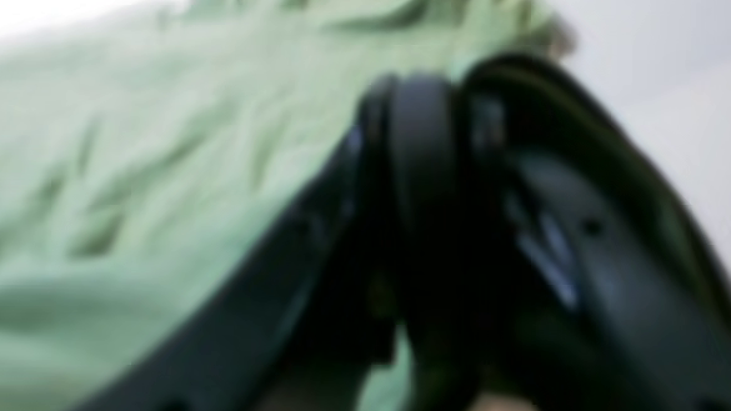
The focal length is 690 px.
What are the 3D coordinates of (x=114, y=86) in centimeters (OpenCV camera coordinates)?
(-15.7, -7.6, 45.6)

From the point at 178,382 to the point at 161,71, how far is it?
0.42m

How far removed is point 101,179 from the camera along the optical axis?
0.38 meters

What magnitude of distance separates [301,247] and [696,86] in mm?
369

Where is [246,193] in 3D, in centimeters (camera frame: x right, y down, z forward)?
(-6.0, -0.7, 36.8)

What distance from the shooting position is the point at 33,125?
1.430 feet

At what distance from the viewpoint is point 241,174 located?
375 millimetres

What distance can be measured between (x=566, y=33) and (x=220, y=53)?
22.4 cm

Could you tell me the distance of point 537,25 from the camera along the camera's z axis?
0.42 meters

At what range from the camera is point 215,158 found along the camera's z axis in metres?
0.39

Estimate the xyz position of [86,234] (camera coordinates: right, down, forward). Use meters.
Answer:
(-0.136, 0.014, 0.362)

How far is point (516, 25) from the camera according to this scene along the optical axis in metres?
0.42

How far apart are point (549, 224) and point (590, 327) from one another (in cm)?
1.7

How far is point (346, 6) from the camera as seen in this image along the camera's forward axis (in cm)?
45.9

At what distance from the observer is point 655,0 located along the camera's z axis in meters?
0.43

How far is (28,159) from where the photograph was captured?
404 mm
